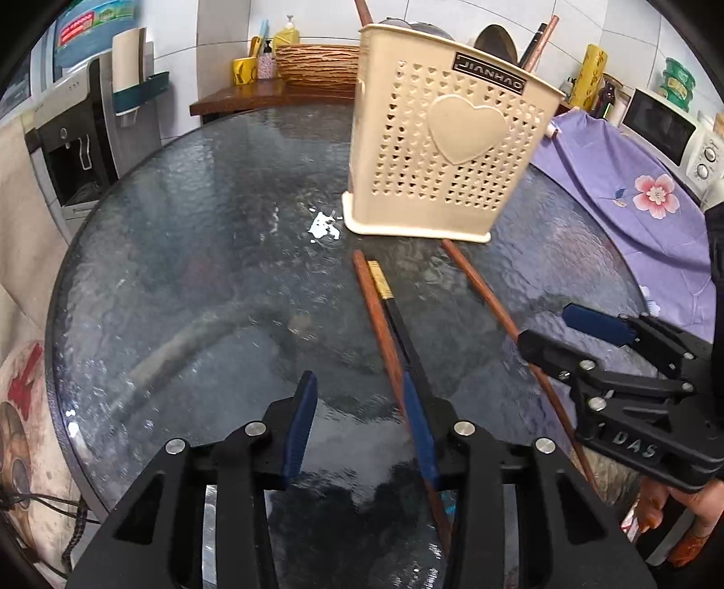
Relative to the camera, pixel <322, 277> sits at a depth of 7 inches.
As the crow flies, pixel <516, 417> to pixel <499, 248> is 6 inches.
The depth of pixel <516, 417> is 6 inches.
